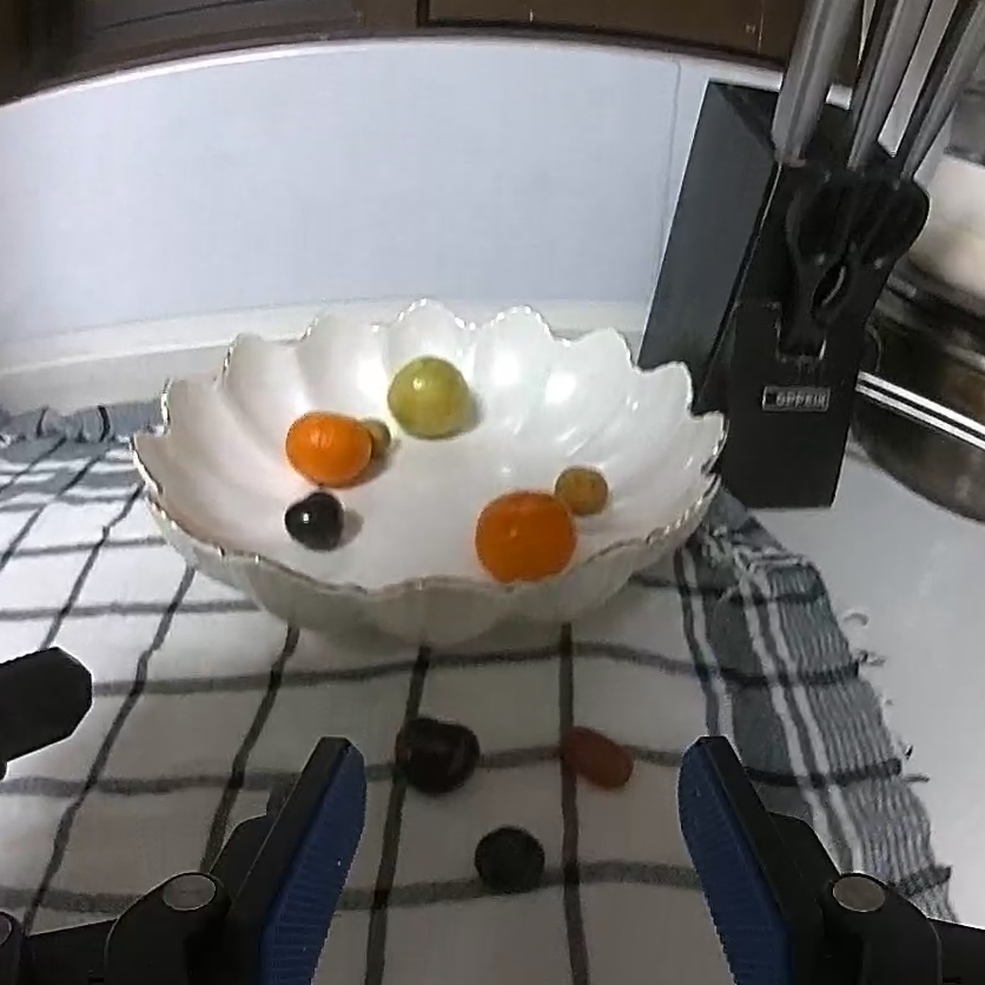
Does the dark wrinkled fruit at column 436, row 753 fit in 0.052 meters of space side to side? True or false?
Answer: True.
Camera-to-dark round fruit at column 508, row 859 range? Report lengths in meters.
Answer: 0.215
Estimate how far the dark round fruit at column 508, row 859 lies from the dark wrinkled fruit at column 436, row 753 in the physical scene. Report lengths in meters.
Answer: 0.044
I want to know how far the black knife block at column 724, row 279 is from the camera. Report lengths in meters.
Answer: 0.345
